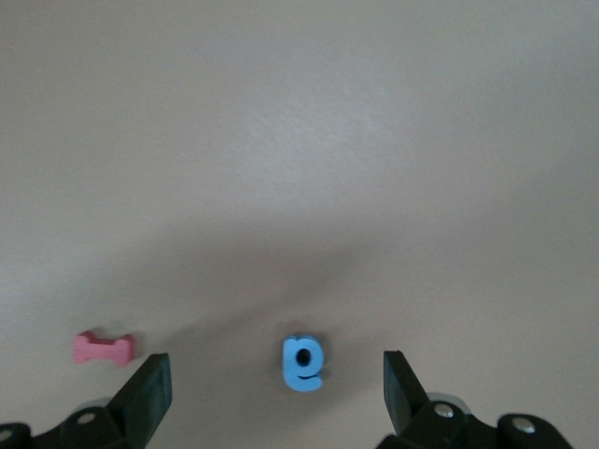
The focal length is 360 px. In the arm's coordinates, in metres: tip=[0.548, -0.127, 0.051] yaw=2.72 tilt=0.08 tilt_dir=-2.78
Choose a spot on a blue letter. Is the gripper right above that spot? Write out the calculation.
Blue letter: pixel (302, 351)
Spot straight below the gripper: (277, 319)
Gap right in the picture: about 0.015 m
Gap up in the picture: about -0.019 m
Picture right, in the arm's axes = (cos(yaw), sin(yaw)) = (cos(2.72), sin(2.72)) = (-0.912, 0.409)
Picture up, in the arm's axes = (-sin(yaw), cos(yaw)) = (-0.409, -0.912)
Move = gap right * picture right + gap up * picture up = 0.015 * (-0.912, 0.409) + (-0.019) * (-0.409, -0.912) = (-0.006, 0.023) m
Goal = tip + move = (0.548, -0.127) + (-0.006, 0.023) = (0.542, -0.104) m
Distance to move = sqrt((-0.006)^2 + 0.023^2) = 0.024 m
Lined up (within 0.02 m)? 0.024 >= 0.02, so no
